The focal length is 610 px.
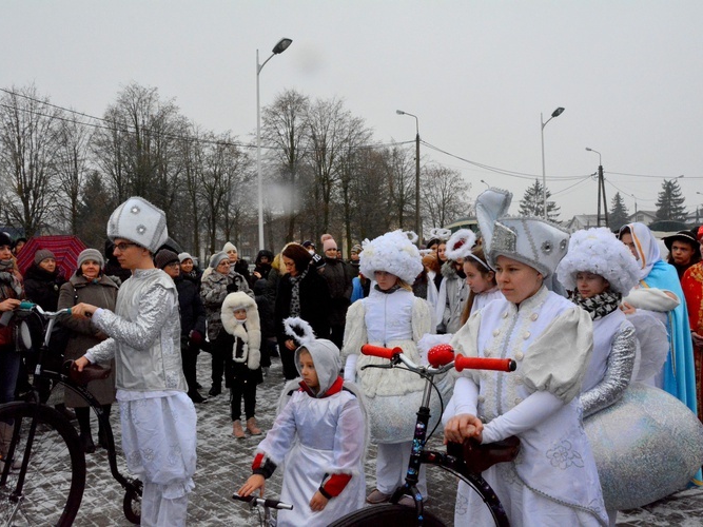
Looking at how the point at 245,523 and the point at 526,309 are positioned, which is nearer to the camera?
the point at 526,309

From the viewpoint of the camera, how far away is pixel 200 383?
9.62 meters

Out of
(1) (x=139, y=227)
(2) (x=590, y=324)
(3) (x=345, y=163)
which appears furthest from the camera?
(3) (x=345, y=163)

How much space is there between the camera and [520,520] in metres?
2.45

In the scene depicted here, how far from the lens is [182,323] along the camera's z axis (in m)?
7.76

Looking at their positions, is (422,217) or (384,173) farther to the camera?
(422,217)

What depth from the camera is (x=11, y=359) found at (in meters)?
5.88

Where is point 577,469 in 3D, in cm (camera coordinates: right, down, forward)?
(86, 79, 234)

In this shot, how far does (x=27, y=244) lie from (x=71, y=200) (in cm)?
2481

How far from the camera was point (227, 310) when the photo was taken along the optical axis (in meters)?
6.87

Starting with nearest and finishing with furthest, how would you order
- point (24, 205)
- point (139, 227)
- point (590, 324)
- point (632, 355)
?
1. point (590, 324)
2. point (632, 355)
3. point (139, 227)
4. point (24, 205)

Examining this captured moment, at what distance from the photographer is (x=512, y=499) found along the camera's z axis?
246cm

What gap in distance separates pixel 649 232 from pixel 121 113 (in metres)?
35.8

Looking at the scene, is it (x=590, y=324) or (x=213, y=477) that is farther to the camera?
(x=213, y=477)

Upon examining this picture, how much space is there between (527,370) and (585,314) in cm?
33

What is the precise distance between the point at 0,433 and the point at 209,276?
429 centimetres

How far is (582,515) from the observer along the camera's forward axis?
232 centimetres

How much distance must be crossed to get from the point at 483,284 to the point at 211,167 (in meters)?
36.2

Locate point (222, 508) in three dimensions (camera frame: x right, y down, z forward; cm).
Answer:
(-98, 186, 466)

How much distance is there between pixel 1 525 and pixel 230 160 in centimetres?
3637

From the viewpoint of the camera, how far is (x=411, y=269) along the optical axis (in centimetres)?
494

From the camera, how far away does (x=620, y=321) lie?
3288 millimetres

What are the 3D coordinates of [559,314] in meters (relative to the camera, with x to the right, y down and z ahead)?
(0.82, 0.20, 2.41)
